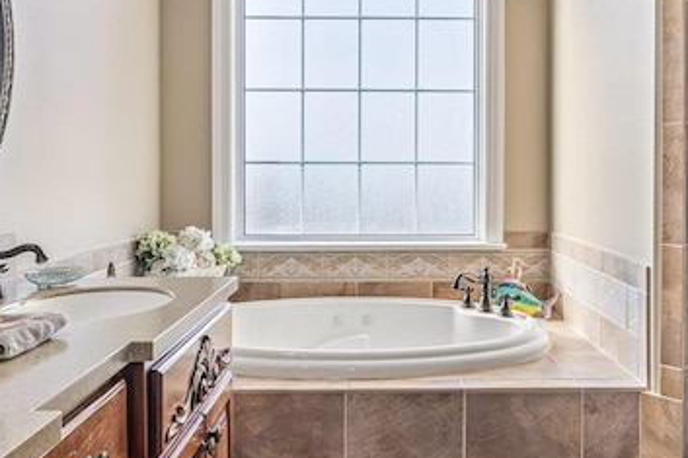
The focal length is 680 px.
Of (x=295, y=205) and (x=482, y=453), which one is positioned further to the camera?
(x=295, y=205)

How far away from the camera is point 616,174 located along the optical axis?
2.24m

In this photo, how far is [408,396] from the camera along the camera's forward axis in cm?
203

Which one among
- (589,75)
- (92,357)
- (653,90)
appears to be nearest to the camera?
(92,357)

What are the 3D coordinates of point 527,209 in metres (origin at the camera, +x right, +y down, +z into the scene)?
(0.87, -0.09, 3.12)

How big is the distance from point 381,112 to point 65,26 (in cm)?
150

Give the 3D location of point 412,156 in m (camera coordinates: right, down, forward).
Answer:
(0.34, -0.35, 3.25)

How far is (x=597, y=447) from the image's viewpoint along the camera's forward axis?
79.4 inches

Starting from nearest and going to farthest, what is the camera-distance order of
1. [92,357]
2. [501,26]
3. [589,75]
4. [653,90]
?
1. [92,357]
2. [653,90]
3. [589,75]
4. [501,26]

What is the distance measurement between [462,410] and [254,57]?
2012 mm

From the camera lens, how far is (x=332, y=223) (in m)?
3.29

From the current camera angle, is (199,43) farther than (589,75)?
Yes

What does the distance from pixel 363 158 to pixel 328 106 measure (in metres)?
0.31

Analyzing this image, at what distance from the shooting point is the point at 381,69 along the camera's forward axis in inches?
128

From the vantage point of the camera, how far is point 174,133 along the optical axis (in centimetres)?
322

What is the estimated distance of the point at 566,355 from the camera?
236 centimetres

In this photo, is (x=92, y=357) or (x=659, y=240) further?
(x=659, y=240)

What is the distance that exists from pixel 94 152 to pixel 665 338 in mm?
1981

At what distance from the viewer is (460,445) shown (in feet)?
6.66

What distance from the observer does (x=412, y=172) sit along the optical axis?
325 centimetres

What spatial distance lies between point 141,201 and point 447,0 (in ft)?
5.54

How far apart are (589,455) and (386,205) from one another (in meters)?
1.57

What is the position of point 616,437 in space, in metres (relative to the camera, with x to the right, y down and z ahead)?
(0.82, 0.63, 2.01)
